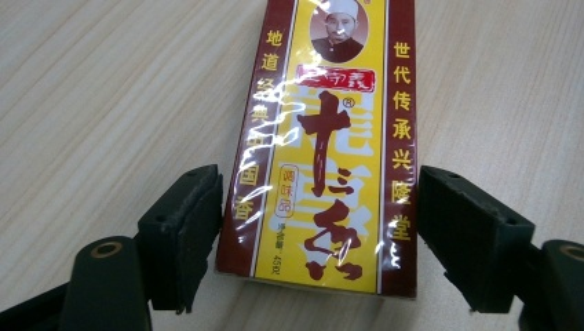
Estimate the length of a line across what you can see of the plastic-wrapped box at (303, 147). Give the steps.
Real span ≈ 5.6 cm
Opposite edges: (238, 147), (415, 149)
Apparent span = √((415 − 238)² + (149 − 147)²) = 177 px
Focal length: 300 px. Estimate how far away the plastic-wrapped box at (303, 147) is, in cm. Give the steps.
Depth = focal length × real span ÷ apparent span = 300 × 5.6 ÷ 177 = 9.5 cm
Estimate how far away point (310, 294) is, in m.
0.107
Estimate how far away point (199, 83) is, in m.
0.136
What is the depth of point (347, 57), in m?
0.110
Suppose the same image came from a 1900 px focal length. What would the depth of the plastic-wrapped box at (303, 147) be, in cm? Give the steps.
Depth = focal length × real span ÷ apparent span = 1900 × 5.6 ÷ 177 = 60.1 cm
